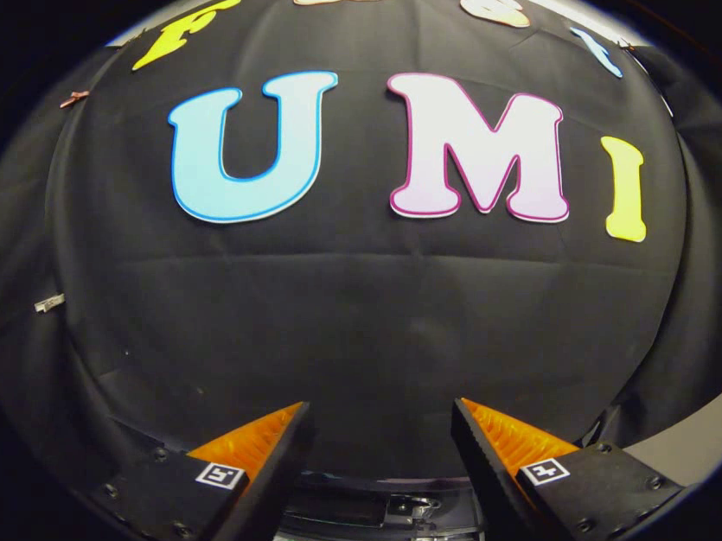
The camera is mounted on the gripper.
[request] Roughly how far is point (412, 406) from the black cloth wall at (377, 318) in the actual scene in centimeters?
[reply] 24.7 centimeters.
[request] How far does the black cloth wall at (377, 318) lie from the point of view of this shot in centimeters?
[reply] 47.5 centimeters.
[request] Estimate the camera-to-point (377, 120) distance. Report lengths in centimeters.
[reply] 39.9 centimeters.
